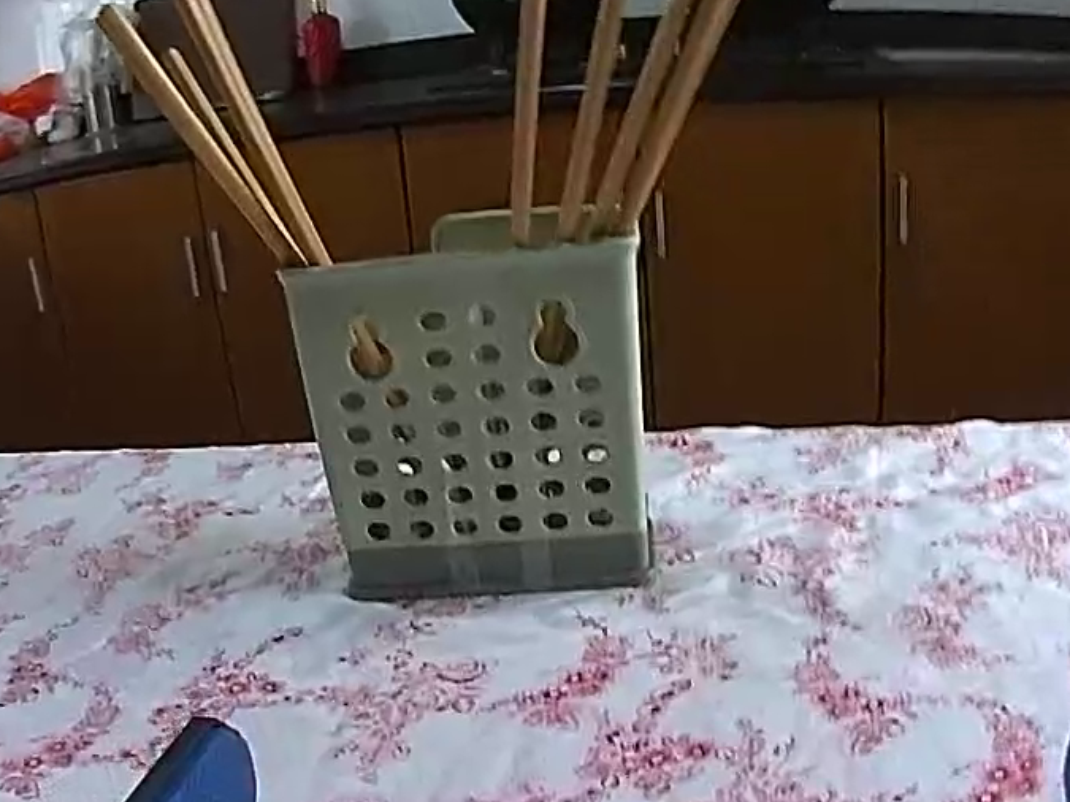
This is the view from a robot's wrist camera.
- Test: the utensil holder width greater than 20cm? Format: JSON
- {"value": false}
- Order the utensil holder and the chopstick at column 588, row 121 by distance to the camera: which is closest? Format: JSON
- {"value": "chopstick"}
